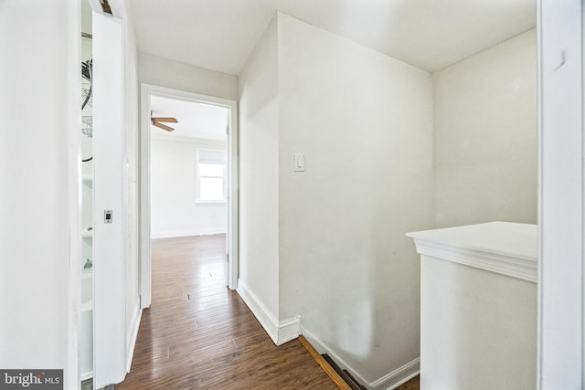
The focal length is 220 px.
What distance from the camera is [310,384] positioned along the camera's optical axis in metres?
1.24

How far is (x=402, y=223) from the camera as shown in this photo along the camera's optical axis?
225 centimetres

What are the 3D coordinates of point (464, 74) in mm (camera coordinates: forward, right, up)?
(2256, 1741, 1219)

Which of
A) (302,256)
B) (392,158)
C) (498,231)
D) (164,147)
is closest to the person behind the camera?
(498,231)

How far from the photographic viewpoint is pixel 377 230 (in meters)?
2.04

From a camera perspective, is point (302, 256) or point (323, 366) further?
point (302, 256)

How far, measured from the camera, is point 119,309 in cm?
122

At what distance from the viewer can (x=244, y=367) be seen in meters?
1.36

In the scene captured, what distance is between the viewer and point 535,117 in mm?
1812

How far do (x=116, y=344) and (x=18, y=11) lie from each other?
1.49m

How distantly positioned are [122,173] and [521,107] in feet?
9.91

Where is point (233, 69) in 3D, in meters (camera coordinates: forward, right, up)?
(2.36, -0.62, 1.32)

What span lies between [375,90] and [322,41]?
67cm

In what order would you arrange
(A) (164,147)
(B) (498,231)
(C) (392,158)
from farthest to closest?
(A) (164,147), (C) (392,158), (B) (498,231)

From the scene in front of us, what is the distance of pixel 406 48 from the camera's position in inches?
81.4

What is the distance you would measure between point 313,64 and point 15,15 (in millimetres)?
1608

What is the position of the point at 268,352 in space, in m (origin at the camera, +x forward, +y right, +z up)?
(1.49, -0.16, -1.05)

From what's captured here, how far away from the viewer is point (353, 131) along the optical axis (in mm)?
1913

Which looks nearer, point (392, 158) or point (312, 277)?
point (312, 277)

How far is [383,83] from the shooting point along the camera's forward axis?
7.01 ft

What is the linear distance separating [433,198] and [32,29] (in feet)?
9.80

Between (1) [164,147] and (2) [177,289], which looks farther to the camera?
(1) [164,147]

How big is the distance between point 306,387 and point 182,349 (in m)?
0.89
